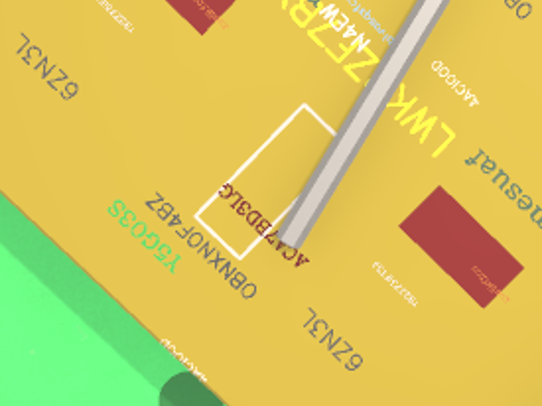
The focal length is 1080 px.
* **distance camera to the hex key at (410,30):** 202 mm
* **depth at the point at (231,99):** 212 mm
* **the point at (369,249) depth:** 212 mm
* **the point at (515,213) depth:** 208 mm
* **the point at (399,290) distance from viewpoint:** 213 mm
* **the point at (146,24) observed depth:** 212 mm
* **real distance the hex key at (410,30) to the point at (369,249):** 44 mm
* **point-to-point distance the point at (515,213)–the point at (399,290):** 28 mm
